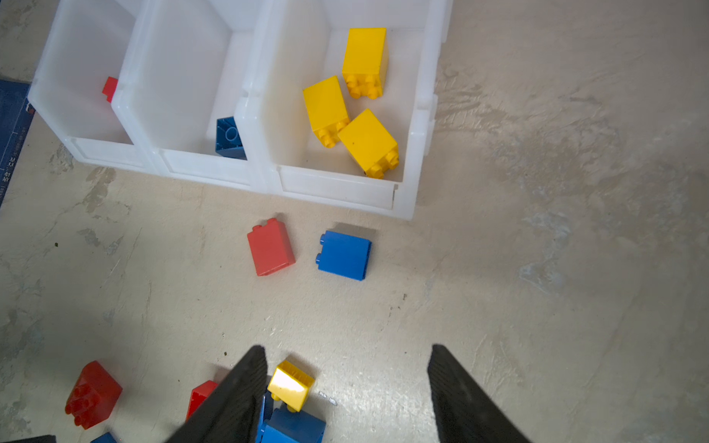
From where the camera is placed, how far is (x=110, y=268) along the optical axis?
0.934ft

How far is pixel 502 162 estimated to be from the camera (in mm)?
211

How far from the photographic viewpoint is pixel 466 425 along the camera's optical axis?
0.070 m

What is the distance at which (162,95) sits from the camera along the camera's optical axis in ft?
0.737

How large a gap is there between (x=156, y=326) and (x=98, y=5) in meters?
0.319

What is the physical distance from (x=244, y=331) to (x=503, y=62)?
1.050 feet

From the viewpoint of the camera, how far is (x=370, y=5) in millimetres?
221

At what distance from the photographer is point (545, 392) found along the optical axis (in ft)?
0.608

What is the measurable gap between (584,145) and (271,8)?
252mm

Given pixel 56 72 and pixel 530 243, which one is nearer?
pixel 530 243

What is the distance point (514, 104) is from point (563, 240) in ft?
0.353

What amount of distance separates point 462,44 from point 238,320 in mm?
313

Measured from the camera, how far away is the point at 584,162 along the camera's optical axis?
19.9 cm

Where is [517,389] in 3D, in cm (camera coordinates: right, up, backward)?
(11.6, -11.2, -18.9)

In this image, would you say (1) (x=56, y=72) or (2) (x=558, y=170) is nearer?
(2) (x=558, y=170)

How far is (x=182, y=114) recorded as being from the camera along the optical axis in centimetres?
24.6

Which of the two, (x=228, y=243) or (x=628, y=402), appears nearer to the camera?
(x=628, y=402)

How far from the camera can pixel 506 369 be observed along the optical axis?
192 mm

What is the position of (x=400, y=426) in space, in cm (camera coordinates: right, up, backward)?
(3.5, -14.7, -20.2)

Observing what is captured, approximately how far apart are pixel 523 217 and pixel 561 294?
5.7 cm

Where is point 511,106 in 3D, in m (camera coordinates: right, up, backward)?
(0.129, 0.089, -0.215)
